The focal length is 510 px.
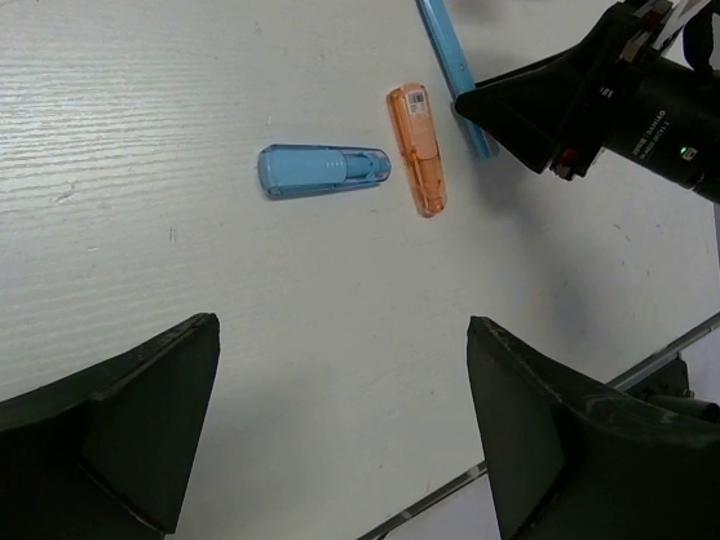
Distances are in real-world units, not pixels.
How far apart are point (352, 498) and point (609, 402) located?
10.19 inches

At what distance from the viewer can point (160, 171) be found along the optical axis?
9.69 inches

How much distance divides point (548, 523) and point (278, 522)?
0.760 ft

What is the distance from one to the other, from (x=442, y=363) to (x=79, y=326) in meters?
0.228

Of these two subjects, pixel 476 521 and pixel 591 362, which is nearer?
pixel 476 521

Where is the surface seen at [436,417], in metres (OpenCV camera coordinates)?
(0.053, 0.102, 0.350)

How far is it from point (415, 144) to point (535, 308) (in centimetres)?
17.9

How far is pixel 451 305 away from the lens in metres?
0.359

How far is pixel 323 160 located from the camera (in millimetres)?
285

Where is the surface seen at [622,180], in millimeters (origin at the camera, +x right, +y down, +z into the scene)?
(258, -88, 495)

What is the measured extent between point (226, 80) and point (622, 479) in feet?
0.854

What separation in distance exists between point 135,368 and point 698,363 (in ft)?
2.173

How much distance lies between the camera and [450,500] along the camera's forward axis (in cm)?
35.3

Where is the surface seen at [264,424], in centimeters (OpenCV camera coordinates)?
(-5.2, 8.4, 27.6)

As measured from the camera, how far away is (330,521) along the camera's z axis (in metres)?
0.300

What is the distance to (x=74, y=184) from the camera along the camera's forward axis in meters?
0.224

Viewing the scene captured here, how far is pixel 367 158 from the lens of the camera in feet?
1.003

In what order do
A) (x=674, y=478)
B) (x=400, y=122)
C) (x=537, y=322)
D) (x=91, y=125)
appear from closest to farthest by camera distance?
1. (x=674, y=478)
2. (x=91, y=125)
3. (x=400, y=122)
4. (x=537, y=322)

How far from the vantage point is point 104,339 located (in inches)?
9.09

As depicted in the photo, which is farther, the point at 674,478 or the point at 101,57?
the point at 101,57

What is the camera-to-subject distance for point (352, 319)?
0.310 m

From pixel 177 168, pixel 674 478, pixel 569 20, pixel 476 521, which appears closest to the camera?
pixel 674 478

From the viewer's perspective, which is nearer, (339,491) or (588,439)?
(588,439)
